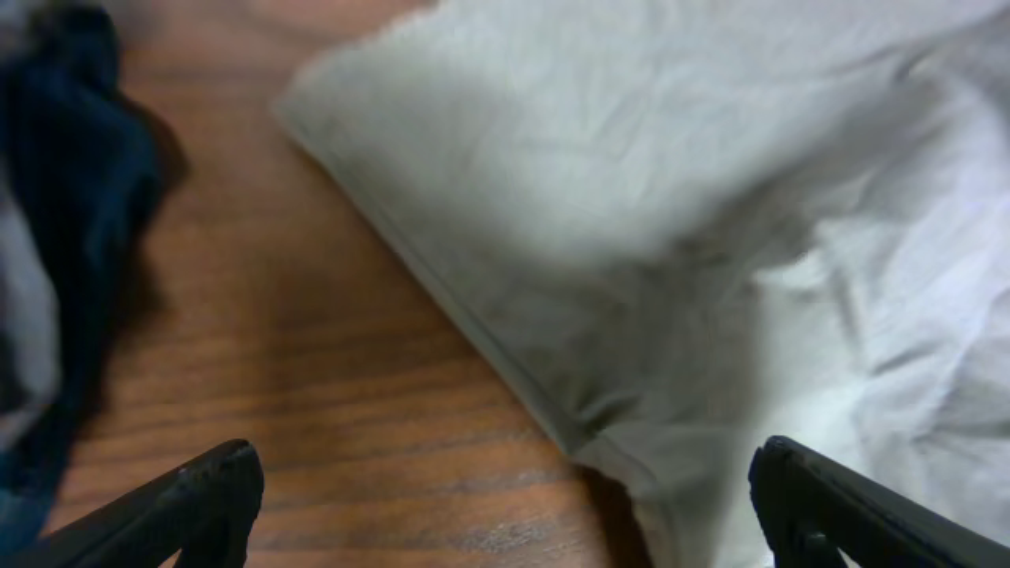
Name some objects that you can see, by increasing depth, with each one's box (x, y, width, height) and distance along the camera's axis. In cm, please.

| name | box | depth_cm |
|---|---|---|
| light gray cloth | [0, 169, 60, 282] | 13.0 |
| dark blue cloth | [0, 8, 163, 549] | 17.1 |
| light gray cloth | [278, 0, 732, 566] | 22.4 |

